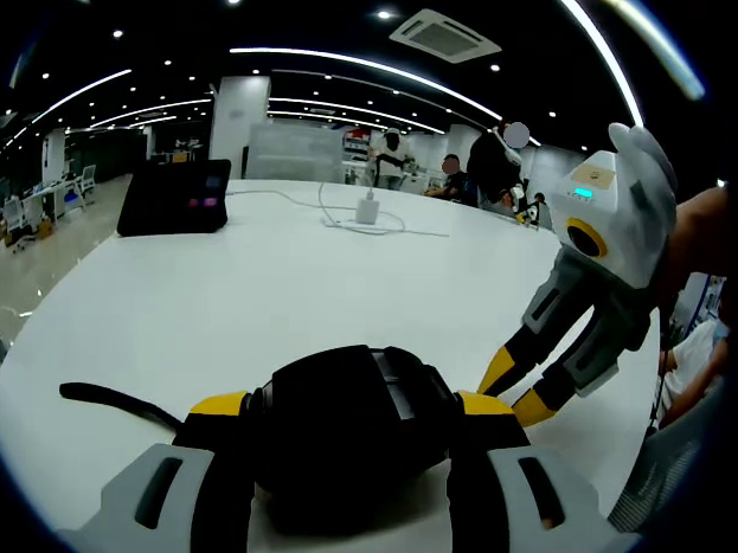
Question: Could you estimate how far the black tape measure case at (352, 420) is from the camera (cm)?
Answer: 6.8 cm or so.

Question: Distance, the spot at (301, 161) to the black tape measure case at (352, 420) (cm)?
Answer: About 119.7 cm.

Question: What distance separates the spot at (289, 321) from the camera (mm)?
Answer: That's 225 mm.

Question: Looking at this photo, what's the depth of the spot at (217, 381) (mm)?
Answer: I'd estimate 146 mm.

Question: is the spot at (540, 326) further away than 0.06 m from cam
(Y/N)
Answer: Y

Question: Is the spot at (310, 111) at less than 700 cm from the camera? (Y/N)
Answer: Y

